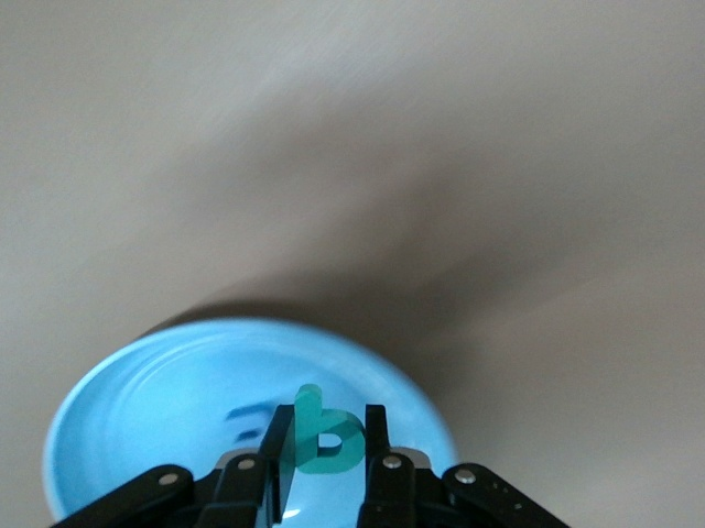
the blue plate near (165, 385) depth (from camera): 20.5 cm
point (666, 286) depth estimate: 20.2 cm
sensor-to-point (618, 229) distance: 19.2 cm
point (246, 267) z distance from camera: 19.3 cm
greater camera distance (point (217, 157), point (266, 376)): point (266, 376)
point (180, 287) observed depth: 19.5 cm
